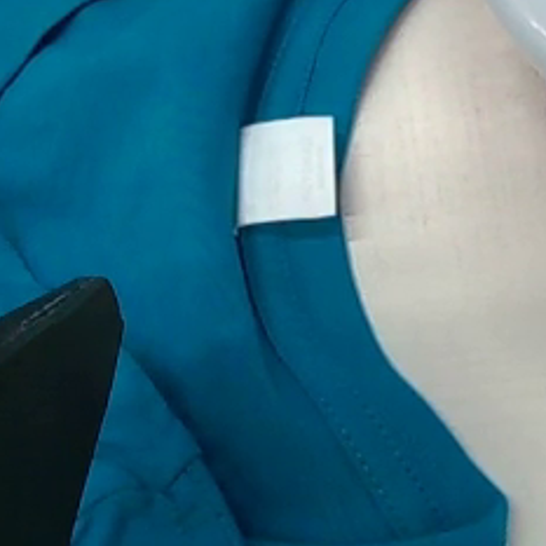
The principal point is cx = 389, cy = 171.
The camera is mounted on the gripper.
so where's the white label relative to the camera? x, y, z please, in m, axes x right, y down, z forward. (-0.023, 0.000, 0.203)
